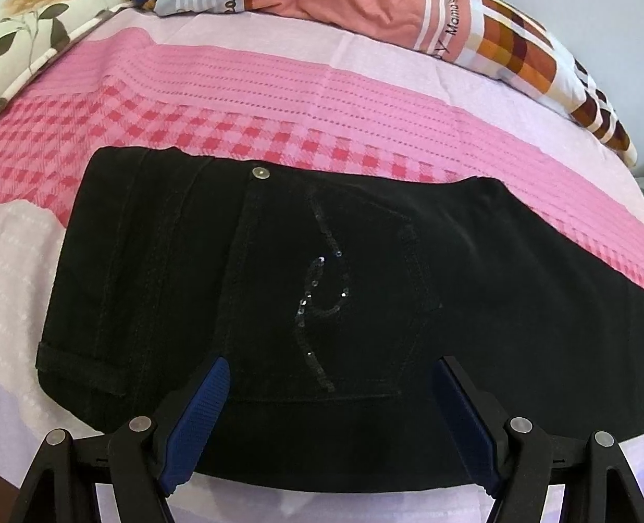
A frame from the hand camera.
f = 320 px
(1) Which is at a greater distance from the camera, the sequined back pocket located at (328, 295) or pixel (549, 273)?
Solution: pixel (549, 273)
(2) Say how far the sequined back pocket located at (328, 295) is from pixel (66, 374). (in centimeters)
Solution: 14.2 cm
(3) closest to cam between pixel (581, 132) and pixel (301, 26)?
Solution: pixel (301, 26)
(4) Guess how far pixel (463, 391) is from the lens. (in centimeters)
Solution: 8.8 cm
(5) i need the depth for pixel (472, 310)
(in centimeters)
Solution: 19.5 cm
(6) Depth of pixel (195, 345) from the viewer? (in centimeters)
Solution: 14.1 cm
